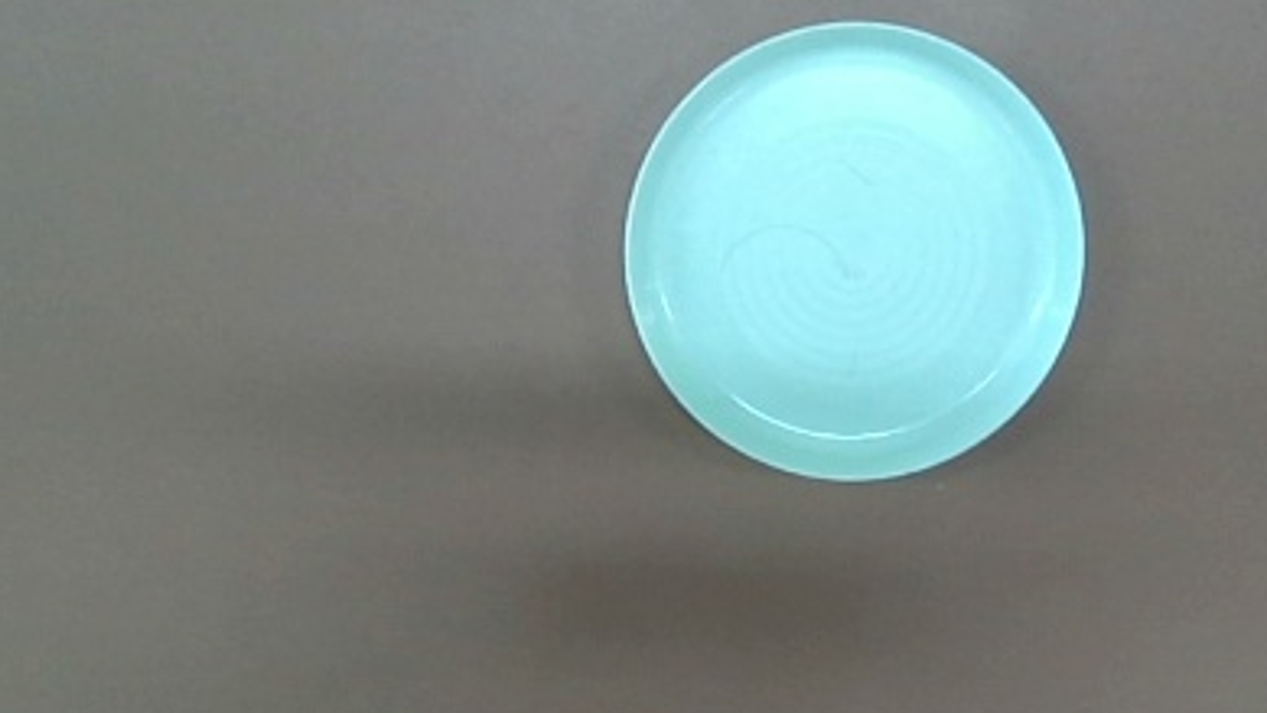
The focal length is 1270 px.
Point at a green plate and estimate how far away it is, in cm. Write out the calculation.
Pixel: (851, 249)
Endpoints: (692, 415), (1019, 88)
Size in pixels = √((1019 − 692)² + (415 − 88)²) = 462 px
Real size ≈ 18.5 cm
Depth = focal length × real size / size in pixels = 1270 × 18.5 / 462 = 50.9 cm
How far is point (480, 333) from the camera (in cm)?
51.6
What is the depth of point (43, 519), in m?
0.524
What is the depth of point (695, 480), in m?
0.529
